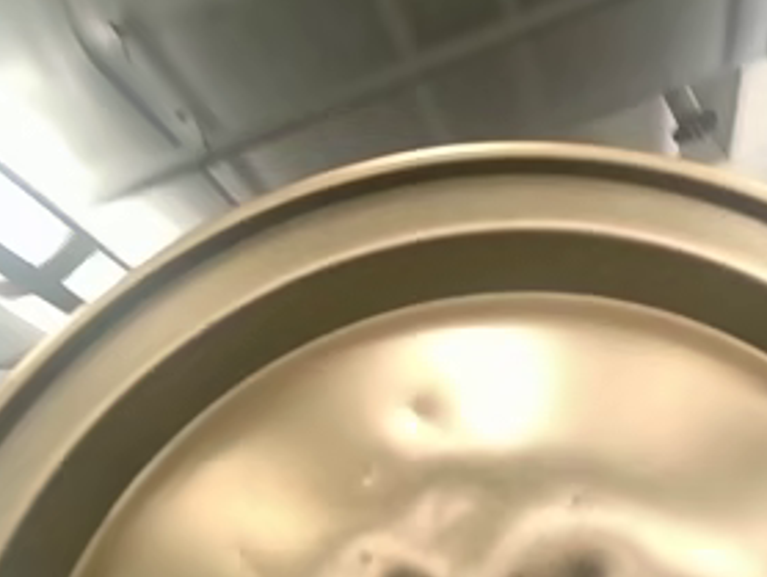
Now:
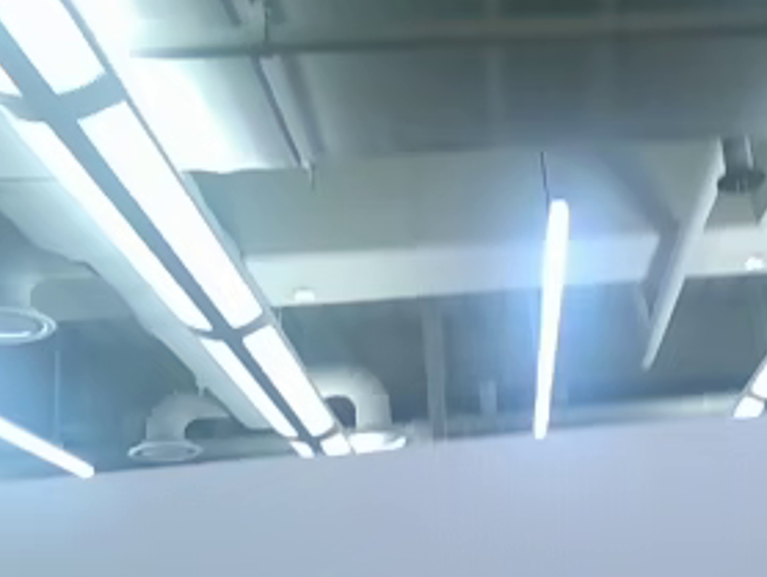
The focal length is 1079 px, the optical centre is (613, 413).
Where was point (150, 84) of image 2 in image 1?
[116, 225]
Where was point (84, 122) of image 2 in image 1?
[67, 282]
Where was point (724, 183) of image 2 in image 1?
[679, 135]
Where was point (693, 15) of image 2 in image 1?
out of view
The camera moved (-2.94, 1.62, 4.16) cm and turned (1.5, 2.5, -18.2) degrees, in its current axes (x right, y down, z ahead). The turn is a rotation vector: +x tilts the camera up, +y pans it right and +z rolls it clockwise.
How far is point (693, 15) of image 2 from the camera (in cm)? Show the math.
In image 1: out of view, so can't triangulate
Depth by eye ≈ 228.2 cm
